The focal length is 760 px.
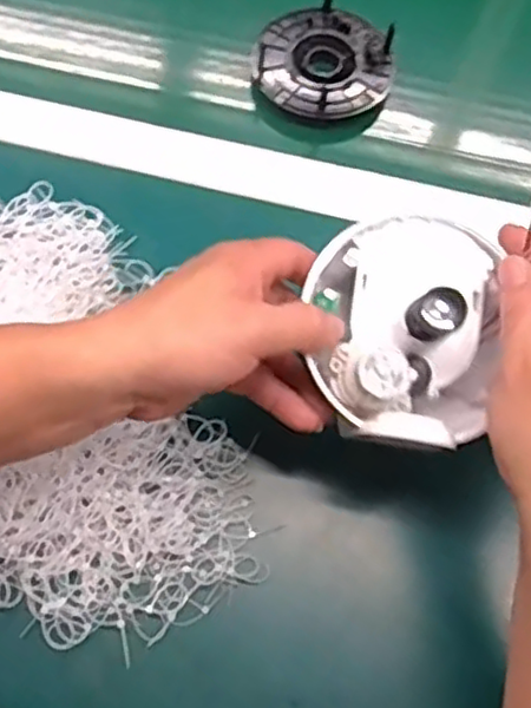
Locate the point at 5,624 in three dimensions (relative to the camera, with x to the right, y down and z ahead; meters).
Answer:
(-0.142, 0.146, 0.411)

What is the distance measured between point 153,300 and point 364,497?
209 mm

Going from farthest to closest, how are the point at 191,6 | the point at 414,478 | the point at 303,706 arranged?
the point at 191,6, the point at 414,478, the point at 303,706

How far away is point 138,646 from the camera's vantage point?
41.3 cm

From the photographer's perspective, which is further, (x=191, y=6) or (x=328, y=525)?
(x=191, y=6)

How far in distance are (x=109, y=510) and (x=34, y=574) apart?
52 millimetres

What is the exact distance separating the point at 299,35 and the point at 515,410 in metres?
0.35

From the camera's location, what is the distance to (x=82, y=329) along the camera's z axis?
0.34 m

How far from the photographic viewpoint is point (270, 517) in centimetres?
44.3

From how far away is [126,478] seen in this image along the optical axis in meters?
0.43

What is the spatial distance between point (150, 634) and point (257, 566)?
0.07 metres

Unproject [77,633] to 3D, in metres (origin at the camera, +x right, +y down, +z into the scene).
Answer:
(-0.102, 0.149, 0.412)

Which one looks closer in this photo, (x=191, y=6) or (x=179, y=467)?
(x=179, y=467)

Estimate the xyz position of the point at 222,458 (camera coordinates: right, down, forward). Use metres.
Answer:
(-0.026, 0.061, 0.450)

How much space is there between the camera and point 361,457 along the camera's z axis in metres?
0.49

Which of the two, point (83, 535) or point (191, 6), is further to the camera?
point (191, 6)

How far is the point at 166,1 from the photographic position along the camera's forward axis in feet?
3.69

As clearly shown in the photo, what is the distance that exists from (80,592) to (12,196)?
265 millimetres

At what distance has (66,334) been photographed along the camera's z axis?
0.34 metres

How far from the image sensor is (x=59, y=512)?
0.42m

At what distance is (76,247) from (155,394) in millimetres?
170

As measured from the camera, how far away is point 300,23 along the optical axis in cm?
56.5

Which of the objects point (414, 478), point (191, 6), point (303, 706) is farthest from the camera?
point (191, 6)
